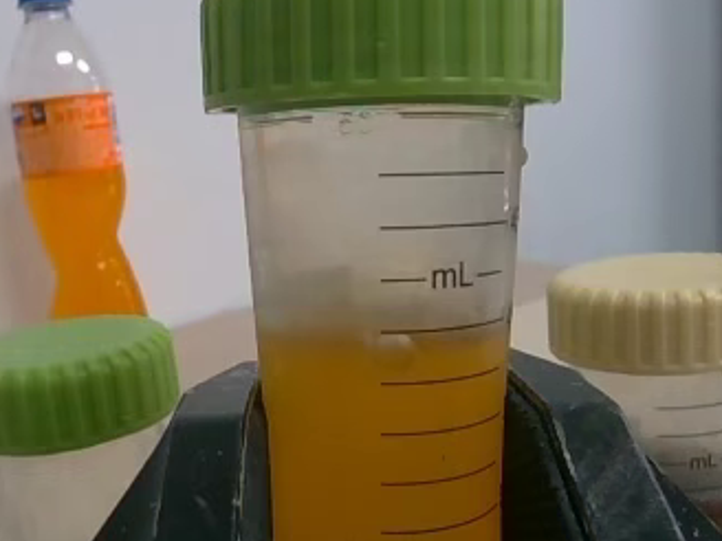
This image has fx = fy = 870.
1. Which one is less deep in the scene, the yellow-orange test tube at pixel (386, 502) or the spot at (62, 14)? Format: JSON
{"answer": "yellow-orange test tube at pixel (386, 502)"}
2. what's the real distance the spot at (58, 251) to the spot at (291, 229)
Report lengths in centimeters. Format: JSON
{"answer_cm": 49.0}
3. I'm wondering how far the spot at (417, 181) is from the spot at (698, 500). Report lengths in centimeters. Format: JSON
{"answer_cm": 9.5}
